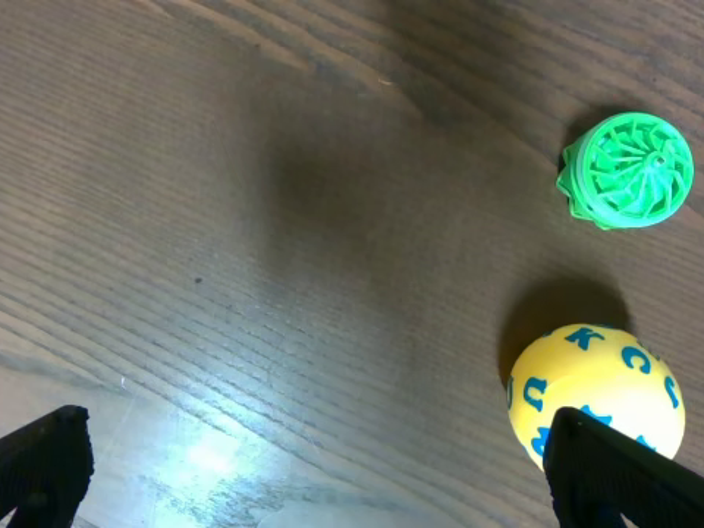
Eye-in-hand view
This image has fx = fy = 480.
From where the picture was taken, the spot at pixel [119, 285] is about 22.5 centimeters away.
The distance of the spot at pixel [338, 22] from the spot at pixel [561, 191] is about 13.9 centimeters.
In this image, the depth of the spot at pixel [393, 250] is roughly 23.7 centimeters.
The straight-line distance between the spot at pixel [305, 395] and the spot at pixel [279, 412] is 1.6 centimeters.
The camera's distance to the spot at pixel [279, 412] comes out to 23.1 centimeters.
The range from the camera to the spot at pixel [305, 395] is 23.2 centimeters.
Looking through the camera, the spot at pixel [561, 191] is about 24.4 centimeters away.
